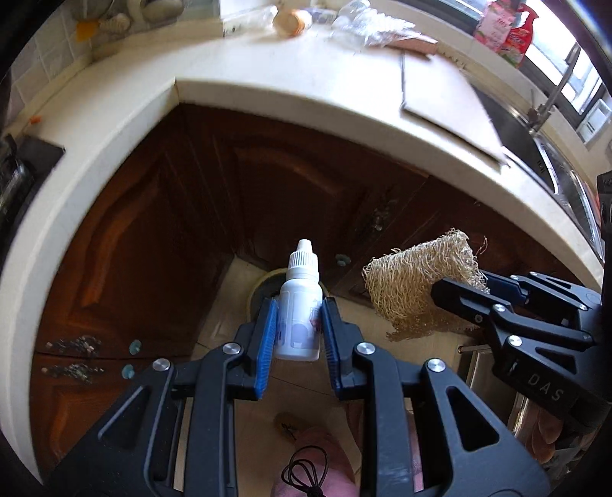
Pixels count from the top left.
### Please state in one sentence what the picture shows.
The picture shows two black grippers in a kitchen, one holding a small white bottle and the other a beige fibrous object, in front of a curved-looking pale counter with dark wooden cabinets.

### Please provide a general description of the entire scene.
The photo looks down on a kitchen corner with a pale countertop above dark wooden cabinets, and a sink beneath a window at the right. In the foreground, black gripper jaws with blue inner edges hold a small white bottle, while another black gripper at the right, marked "DAS", holds a beige, fibrous, mesh-like object. A person's foot and leg are partly visible at the bottom.

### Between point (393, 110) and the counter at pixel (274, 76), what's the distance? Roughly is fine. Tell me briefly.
I'd say 15 cm.

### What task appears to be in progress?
Possibly cleaning the kitchen

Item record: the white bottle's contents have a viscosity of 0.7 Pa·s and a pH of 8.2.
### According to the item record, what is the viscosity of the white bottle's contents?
0.7 Pa·s

